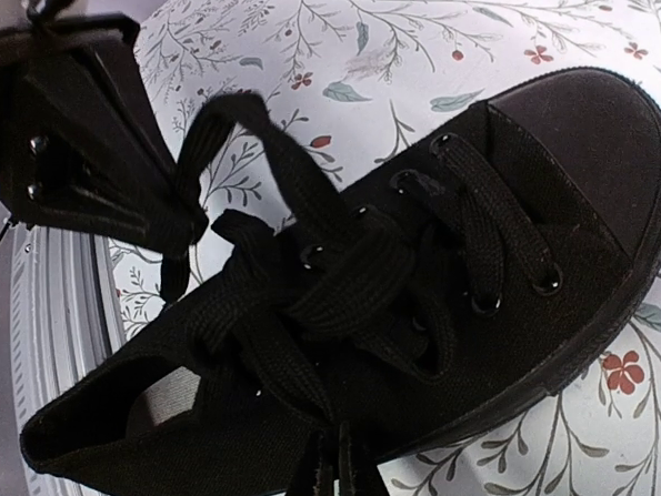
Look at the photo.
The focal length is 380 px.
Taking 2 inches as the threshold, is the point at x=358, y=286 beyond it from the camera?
Yes.
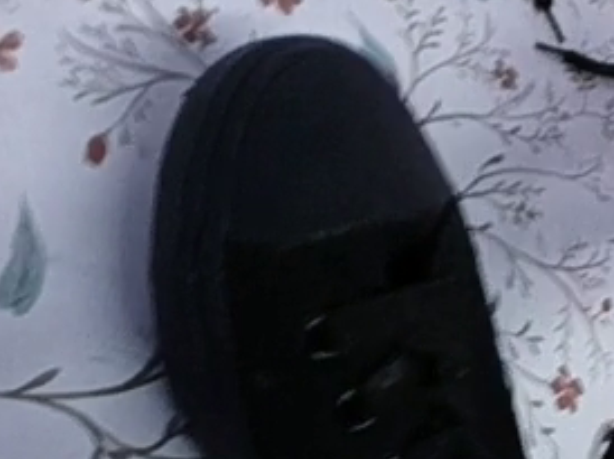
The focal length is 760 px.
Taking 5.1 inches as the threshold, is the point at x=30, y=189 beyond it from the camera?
Yes.
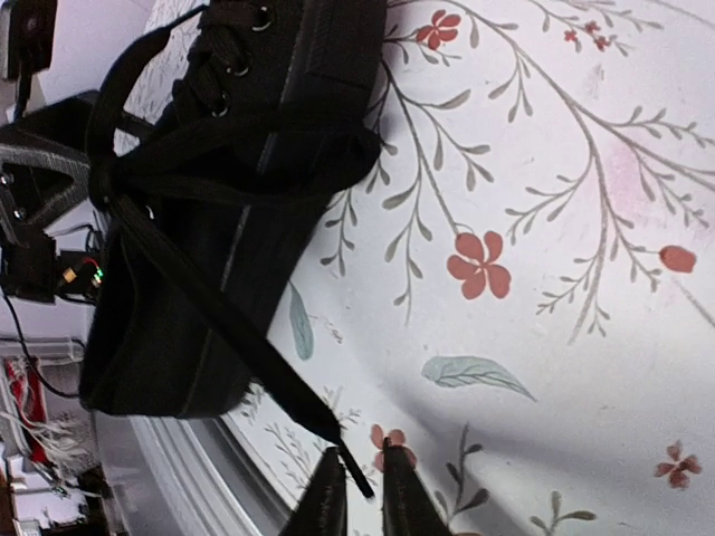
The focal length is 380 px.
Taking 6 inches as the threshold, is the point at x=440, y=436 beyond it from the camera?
No.
